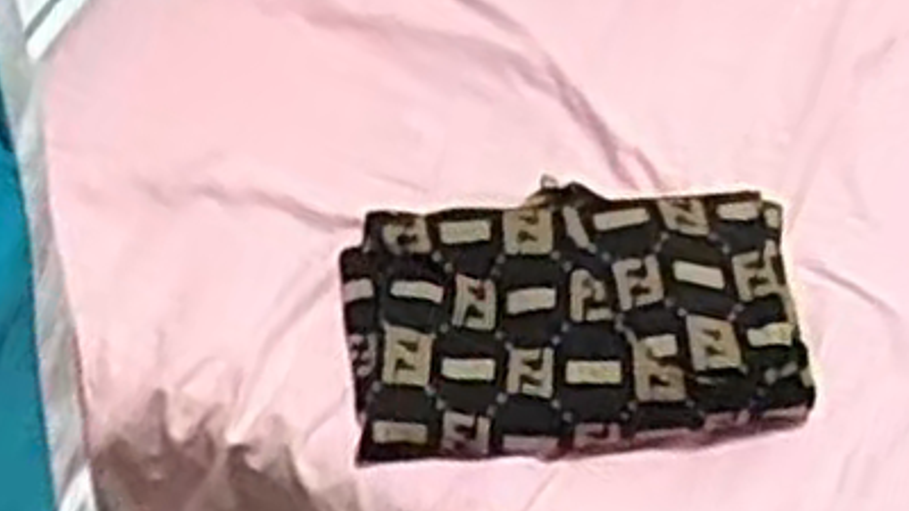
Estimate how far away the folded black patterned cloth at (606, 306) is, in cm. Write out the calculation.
Edges: (345, 345), (796, 297)
True size ≈ 29.5 cm
Size in pixels = √((796 − 345)² + (345 − 297)²) = 454 px
Focal length ≈ 1500 px
Depth = focal length × true size / size in pixels = 1500 × 29.5 / 454 = 97.5 cm
